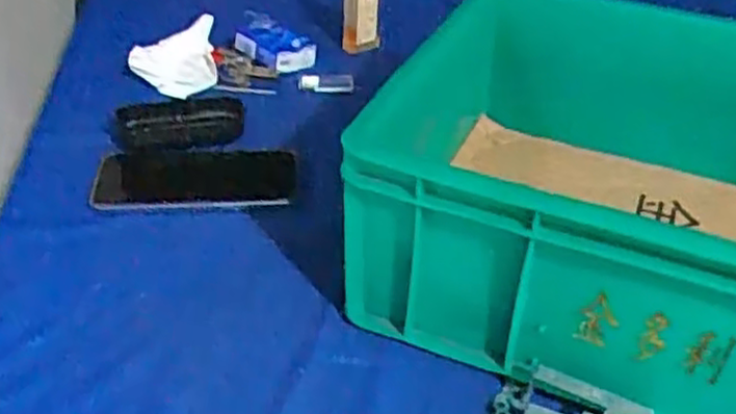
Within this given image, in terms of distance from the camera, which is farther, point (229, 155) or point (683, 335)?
point (229, 155)

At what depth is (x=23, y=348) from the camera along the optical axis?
0.482 metres

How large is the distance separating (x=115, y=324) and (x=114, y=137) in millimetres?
205

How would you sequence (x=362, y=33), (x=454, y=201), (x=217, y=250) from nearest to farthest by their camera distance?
(x=454, y=201), (x=217, y=250), (x=362, y=33)

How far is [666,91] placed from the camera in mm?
671

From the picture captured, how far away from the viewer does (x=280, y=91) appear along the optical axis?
0.747m

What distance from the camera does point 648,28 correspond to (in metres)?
0.598

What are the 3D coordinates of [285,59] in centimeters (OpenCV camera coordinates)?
(-7.8, -14.0, 74.2)

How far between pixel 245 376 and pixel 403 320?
4.25 inches

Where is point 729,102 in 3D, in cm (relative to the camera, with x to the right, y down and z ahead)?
(30.3, -8.8, 65.7)

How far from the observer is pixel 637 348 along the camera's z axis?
44.3 centimetres

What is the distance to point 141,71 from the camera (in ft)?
2.361

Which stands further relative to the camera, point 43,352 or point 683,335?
point 43,352

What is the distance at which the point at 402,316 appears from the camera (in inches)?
20.20

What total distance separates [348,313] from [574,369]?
15.1cm

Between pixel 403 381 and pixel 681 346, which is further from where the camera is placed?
pixel 403 381

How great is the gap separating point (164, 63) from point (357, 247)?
33.1 centimetres

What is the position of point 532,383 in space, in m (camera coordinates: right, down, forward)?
(0.100, 0.107, 0.476)

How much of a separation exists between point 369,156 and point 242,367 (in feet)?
0.566

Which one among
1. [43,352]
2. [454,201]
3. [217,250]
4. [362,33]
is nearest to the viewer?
[454,201]

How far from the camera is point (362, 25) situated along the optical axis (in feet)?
2.645

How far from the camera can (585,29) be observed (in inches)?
24.29

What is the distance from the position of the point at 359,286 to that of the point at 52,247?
225 mm
